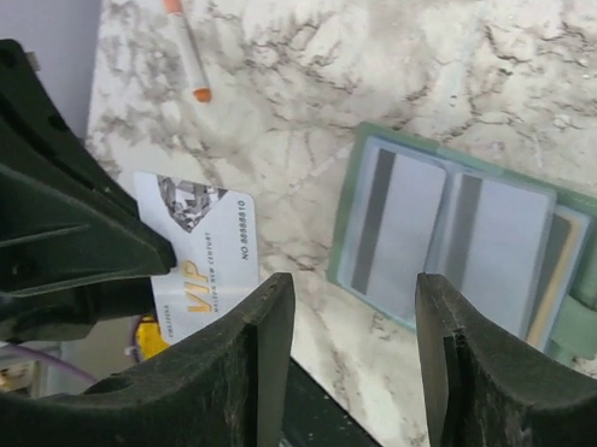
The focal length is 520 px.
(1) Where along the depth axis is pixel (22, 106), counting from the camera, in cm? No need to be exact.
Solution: ~23 cm
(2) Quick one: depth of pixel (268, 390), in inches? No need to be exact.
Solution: ~4 in
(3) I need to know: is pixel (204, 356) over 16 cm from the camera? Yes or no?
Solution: no
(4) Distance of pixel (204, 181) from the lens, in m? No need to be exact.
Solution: ~0.47 m
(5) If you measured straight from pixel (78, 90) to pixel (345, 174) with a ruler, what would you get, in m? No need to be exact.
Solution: ~0.51 m
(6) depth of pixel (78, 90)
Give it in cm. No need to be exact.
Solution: ~71 cm
